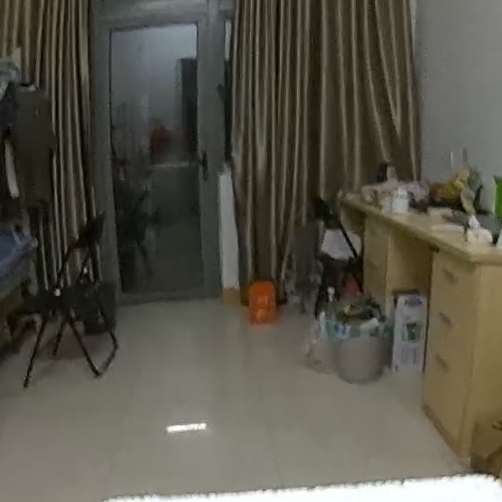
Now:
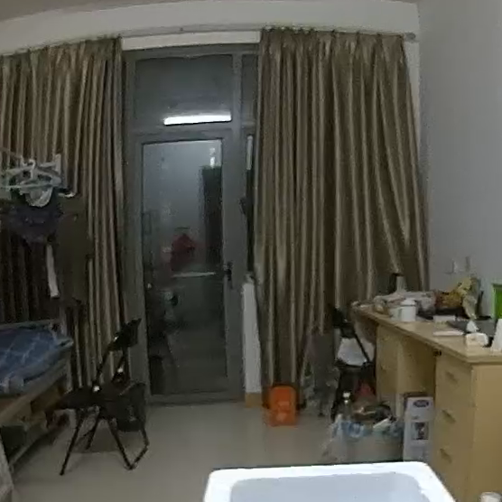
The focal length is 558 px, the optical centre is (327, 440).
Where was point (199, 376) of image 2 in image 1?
[174, 272]
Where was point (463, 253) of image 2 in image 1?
[460, 143]
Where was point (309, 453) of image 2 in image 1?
[291, 354]
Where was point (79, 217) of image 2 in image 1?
[40, 111]
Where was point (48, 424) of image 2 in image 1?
[11, 332]
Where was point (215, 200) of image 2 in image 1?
[191, 90]
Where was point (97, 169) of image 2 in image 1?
[60, 60]
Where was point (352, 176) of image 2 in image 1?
[340, 61]
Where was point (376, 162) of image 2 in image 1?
[366, 47]
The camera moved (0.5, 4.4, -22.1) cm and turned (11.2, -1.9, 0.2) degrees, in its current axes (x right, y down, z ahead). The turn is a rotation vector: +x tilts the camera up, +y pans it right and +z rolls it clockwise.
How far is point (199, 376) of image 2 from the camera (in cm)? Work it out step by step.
Match in image 1: (174, 272)
Lens distortion: too large to triangulate
Estimated depth ≈ 396.0 cm
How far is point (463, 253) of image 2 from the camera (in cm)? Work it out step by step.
Match in image 1: (460, 143)
Lens distortion: too large to triangulate
Estimated depth ≈ 315.2 cm
